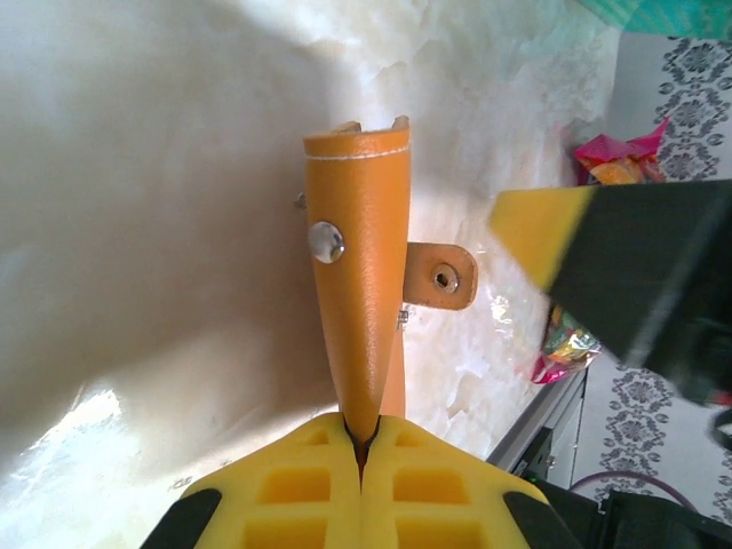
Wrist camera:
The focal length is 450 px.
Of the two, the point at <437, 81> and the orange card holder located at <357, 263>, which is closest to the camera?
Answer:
The orange card holder located at <357, 263>
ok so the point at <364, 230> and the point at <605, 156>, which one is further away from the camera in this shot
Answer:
The point at <605, 156>
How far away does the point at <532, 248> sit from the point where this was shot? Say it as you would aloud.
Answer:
Six inches
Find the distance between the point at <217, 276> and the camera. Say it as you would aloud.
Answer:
Five inches
